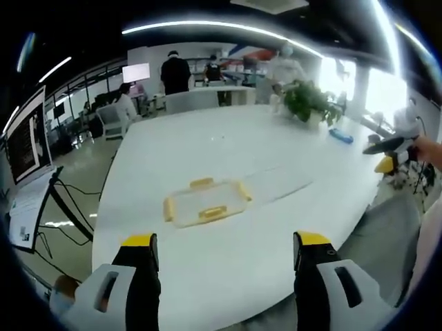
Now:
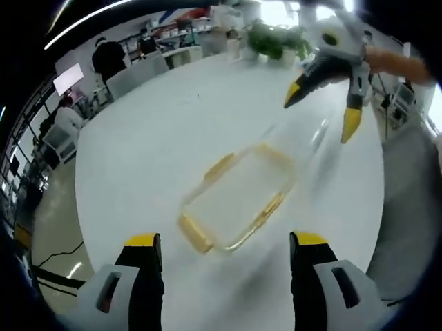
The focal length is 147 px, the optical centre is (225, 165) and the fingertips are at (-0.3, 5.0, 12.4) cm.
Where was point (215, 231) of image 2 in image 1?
[178, 214]
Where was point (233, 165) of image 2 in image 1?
[213, 186]
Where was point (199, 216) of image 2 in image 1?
[176, 204]
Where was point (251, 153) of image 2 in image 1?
[229, 184]
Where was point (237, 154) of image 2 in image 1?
[220, 180]
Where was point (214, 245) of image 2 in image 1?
[173, 220]
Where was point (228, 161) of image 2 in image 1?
[210, 182]
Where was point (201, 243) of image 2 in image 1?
[167, 216]
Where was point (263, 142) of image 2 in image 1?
[240, 180]
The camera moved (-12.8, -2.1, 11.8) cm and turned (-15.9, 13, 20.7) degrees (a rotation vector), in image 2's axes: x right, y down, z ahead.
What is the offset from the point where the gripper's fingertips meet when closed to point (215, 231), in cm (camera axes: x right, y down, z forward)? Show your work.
Match in image 1: (178, 214)
Lens distortion: small
Without the rotation = (178, 214) rotated by (15.9, -13, -20.7) degrees = (157, 194)
Shift in x = 157 - 215 = -58 px
Pixels from centre = 157 - 225 = -68 px
Depth = (focal length * move right - pixels from centre * move ahead) / shift = (147 * (-12.8) - (-68) * 11.8) / (-58) = (-1881.6 - (-802.4)) / (-58) = -1079.2 / (-58) = 18.6 cm
Right of the camera: about -1.4 cm
Down from the camera: about 8.9 cm
From the fingertips = (right, down, depth) - fingertips = (-1.4, 8.9, 18.6) - (-0.3, 5.0, 12.4) = (-1.1, 3.9, 6.2) cm
Between the fingers? no
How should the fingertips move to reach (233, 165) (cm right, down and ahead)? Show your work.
Match in image 1: (213, 186)
Lens distortion: small
Without the rotation = (213, 186) rotated by (15.9, -13, -20.7) degrees = (180, 155)
Shift in x = 180 - 233 = -53 px
Pixels from centre = 180 - 225 = -45 px
Depth = (focal length * move right - pixels from centre * move ahead) / shift = (147 * (-12.8) - (-45) * 11.8) / (-53) = (-1881.6 - (-531)) / (-53) = -1350.6 / (-53) = 25.5 cm
Right of the camera = (x - centre x) * depth / focal length = (233 - 225) * 25.5 / 147 = 1.4 cm
Down from the camera = (y - centre y) * depth / focal length = (165 - 165) * 25.5 / 147 = 0.0 cm
From the fingertips = (right, down, depth) - fingertips = (1.4, 0.0, 25.5) - (-0.3, 5.0, 12.4) = (1.7, -5.0, 13.1) cm
Between the fingers? no
